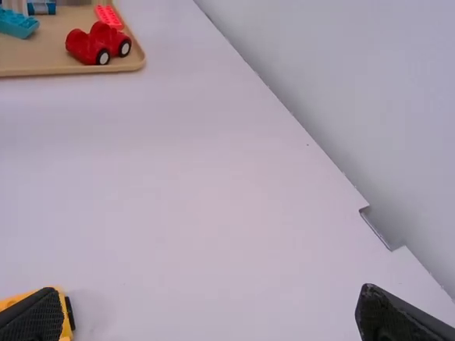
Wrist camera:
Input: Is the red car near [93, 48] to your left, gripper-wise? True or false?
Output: True.
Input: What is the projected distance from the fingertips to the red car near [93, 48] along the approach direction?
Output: Approximately 41.0 cm.
